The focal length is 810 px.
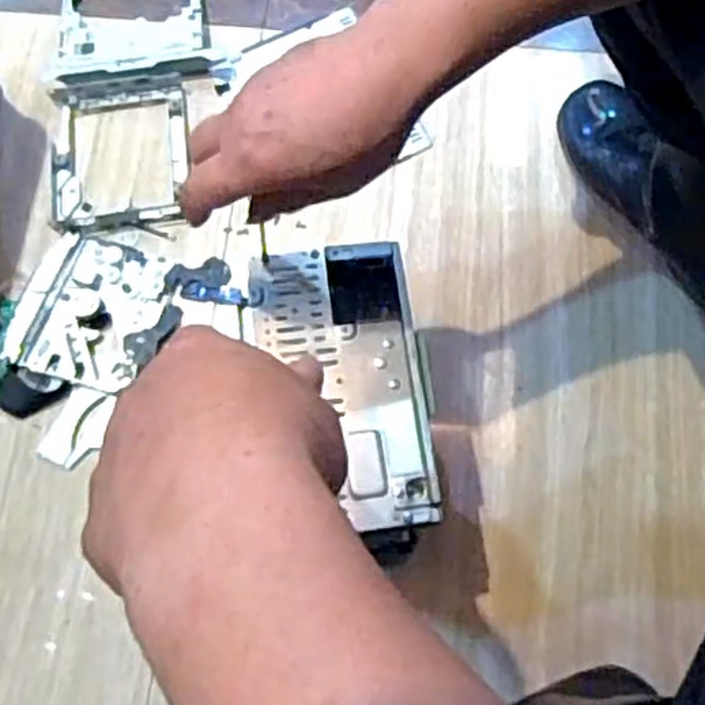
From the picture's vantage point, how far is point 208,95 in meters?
0.779

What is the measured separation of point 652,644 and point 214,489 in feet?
1.764

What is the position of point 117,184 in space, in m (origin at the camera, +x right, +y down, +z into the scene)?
(-0.221, -0.161, 0.764)

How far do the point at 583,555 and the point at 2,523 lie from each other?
0.470 meters

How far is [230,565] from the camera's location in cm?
19.6

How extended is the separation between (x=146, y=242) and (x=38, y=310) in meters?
0.106

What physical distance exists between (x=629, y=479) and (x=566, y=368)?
102 millimetres

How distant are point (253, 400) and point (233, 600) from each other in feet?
0.196

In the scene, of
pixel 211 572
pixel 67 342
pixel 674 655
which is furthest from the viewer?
pixel 67 342

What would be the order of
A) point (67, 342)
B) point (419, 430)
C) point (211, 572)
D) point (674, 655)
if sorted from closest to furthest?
point (211, 572) < point (419, 430) < point (674, 655) < point (67, 342)

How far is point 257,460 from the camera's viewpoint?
0.704 ft

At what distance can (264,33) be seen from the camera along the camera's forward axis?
0.787 metres

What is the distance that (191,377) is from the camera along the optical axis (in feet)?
0.843

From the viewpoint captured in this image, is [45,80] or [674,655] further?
[45,80]

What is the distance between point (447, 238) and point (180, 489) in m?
0.545

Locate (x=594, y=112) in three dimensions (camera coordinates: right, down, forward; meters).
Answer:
(0.214, -0.213, 0.686)

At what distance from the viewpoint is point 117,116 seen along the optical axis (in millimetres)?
773

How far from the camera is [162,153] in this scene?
76.9 centimetres

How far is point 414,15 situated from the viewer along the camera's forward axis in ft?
1.158

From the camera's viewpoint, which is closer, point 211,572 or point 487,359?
point 211,572

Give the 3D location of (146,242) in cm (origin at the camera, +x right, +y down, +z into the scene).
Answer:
(-18.6, -10.2, 74.1)

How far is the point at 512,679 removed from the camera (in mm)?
632

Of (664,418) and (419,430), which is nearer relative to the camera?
(419,430)
